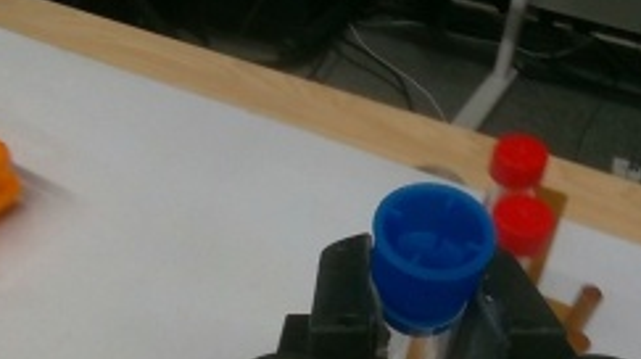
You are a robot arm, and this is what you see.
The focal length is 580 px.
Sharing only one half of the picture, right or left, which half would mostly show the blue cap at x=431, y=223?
right

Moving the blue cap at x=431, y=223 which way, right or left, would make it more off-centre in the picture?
right

